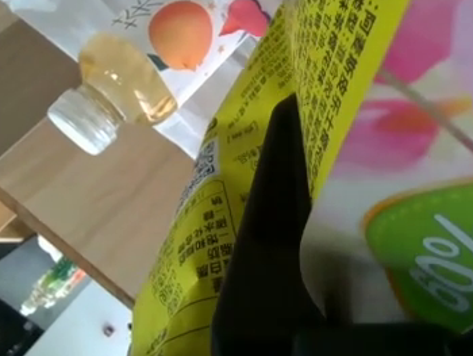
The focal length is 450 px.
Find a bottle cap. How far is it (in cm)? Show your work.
Location: (77, 114)
Edge pixels: (59, 99), (109, 144)
Size in pixels = sqrt((109 - 59)^2 + (144 - 99)^2) = 67 px
True size: about 3.8 cm
Depth = focal length * true size / size in pixels = 450 * 3.8 / 67 = 25.5 cm
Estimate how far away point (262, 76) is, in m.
0.124
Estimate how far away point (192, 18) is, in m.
0.277
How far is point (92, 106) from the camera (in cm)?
26.0
